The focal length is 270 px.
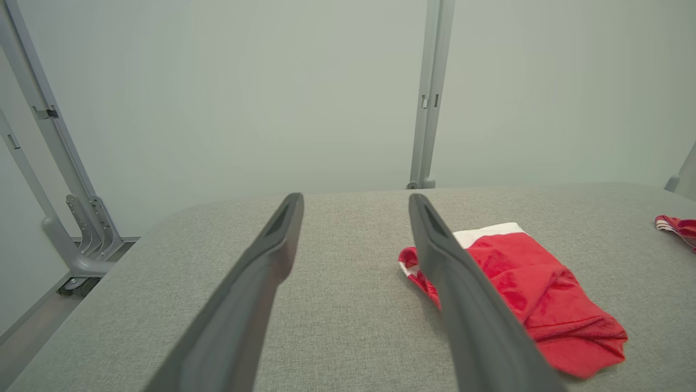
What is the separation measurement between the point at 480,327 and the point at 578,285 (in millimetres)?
290

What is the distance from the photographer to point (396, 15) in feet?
2.078

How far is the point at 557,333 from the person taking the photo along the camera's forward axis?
0.226m

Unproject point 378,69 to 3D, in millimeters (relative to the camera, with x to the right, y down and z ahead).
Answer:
(78, -302, 685)

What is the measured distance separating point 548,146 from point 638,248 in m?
0.564

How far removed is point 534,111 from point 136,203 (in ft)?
4.053

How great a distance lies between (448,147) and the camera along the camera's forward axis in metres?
0.808

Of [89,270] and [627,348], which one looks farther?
[89,270]

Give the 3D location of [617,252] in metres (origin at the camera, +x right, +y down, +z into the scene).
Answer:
(0.365, 0.090, 0.346)

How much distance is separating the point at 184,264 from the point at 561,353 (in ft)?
1.388

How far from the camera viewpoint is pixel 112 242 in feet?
2.766

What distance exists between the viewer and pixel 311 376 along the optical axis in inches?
8.81

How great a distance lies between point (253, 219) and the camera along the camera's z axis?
435 mm

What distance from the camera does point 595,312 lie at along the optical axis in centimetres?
23.2

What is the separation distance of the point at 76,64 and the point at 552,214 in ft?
3.562

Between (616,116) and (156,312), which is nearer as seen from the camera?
(156,312)

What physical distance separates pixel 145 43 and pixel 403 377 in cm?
83.6

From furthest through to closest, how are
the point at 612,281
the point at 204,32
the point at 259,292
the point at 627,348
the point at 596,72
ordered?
the point at 596,72, the point at 204,32, the point at 612,281, the point at 627,348, the point at 259,292

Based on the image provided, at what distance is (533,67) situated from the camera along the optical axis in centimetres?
71.4

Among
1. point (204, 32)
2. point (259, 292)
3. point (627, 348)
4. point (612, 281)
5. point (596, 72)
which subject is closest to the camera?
point (259, 292)

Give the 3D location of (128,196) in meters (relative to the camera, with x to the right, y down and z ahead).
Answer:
(-0.677, 0.033, 0.795)

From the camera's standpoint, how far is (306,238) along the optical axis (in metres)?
0.380
